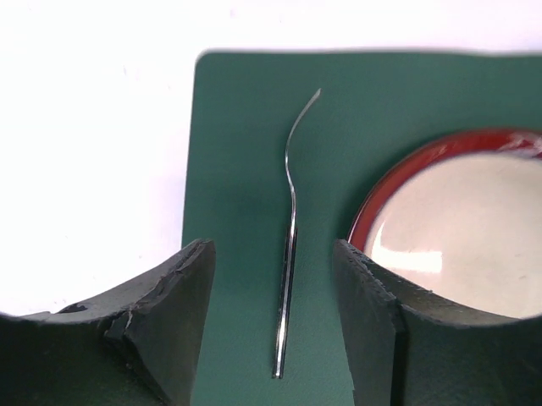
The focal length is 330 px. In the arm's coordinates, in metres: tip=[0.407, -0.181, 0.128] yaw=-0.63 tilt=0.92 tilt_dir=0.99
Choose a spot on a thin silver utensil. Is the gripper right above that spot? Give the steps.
Thin silver utensil: at (292, 232)
Spot straight below the gripper: (282, 236)
Error right in the picture ≈ 0.008 m
Error up in the picture ≈ 0.003 m
Picture right, in the arm's axes = (cos(yaw), sin(yaw)) = (cos(-0.63), sin(-0.63)) = (0.808, -0.589)
Picture up, in the arm's axes = (-sin(yaw), cos(yaw)) = (0.589, 0.808)
Move = error right × picture right + error up × picture up = 0.008 × (0.808, -0.589) + 0.003 × (0.589, 0.808) = (0.008, -0.002) m
Target = tip + move = (0.407, -0.181) + (0.008, -0.002) = (0.415, -0.183) m
Length of the move = √(0.008² + (-0.002)²) = 0.008 m
Lined up (within 0.02 m)? 0.008 < 0.02, so yes
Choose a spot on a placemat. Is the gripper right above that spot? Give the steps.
Placemat: at (383, 105)
Spot straight below the gripper: (282, 236)
Error right in the picture ≈ 0.075 m
Error up in the picture ≈ 0.099 m
Picture right, in the arm's axes = (cos(yaw), sin(yaw)) = (cos(-0.63), sin(-0.63)) = (0.808, -0.589)
Picture up, in the arm's axes = (-sin(yaw), cos(yaw)) = (0.589, 0.808)
Move = error right × picture right + error up × picture up = 0.075 × (0.808, -0.589) + 0.099 × (0.589, 0.808) = (0.119, 0.036) m
Target = tip + move = (0.407, -0.181) + (0.119, 0.036) = (0.526, -0.145) m
Length of the move = √(0.119² + 0.036²) = 0.124 m
Lined up (within 0.02 m)? 0.124 ≥ 0.02, so no
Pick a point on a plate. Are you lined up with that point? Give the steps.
Plate: at (450, 220)
Spot straight below the gripper: (282, 236)
Error right in the picture ≈ 0.120 m
Error up in the picture ≈ 0.012 m
Picture right, in the arm's axes = (cos(yaw), sin(yaw)) = (cos(-0.63), sin(-0.63)) = (0.808, -0.589)
Picture up, in the arm's axes = (-sin(yaw), cos(yaw)) = (0.589, 0.808)
Move = error right × picture right + error up × picture up = 0.120 × (0.808, -0.589) + 0.012 × (0.589, 0.808) = (0.104, -0.061) m
Target = tip + move = (0.407, -0.181) + (0.104, -0.061) = (0.511, -0.242) m
Length of the move = √(0.104² + (-0.061)²) = 0.121 m
Lined up (within 0.02 m)? 0.121 ≥ 0.02, so no
